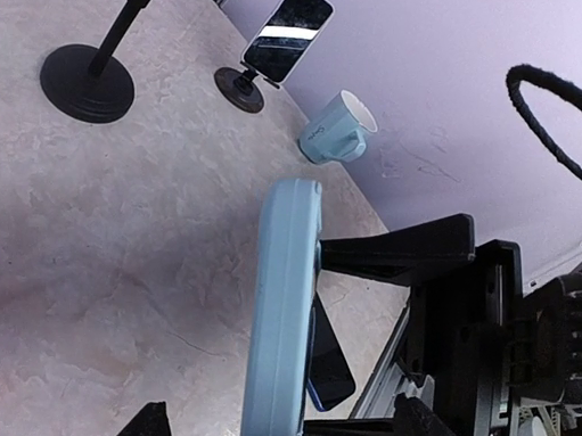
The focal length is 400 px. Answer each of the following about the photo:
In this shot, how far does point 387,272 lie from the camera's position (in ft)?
0.595

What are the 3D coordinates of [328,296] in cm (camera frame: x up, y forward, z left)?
(-9.9, 49.9, -4.7)

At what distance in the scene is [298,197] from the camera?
0.091 metres

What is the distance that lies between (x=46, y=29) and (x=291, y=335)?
488 millimetres

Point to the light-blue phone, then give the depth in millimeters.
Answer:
(279, 323), 82 millimeters

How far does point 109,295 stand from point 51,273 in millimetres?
51

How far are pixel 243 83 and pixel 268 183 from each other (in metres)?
0.181

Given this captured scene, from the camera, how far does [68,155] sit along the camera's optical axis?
33.3 cm

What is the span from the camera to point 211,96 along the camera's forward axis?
550 millimetres

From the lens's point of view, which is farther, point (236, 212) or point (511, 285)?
point (236, 212)

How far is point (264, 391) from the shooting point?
7.8cm

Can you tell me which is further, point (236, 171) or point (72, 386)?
point (236, 171)

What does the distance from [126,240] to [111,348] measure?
0.332 feet

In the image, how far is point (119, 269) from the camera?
31.7 cm

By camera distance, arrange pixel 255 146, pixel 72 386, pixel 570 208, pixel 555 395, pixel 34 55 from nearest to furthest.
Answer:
pixel 555 395, pixel 72 386, pixel 34 55, pixel 255 146, pixel 570 208

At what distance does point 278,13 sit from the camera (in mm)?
518

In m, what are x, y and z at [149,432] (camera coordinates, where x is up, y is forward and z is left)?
(-0.048, 0.078, 0.032)

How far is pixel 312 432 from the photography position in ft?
0.536
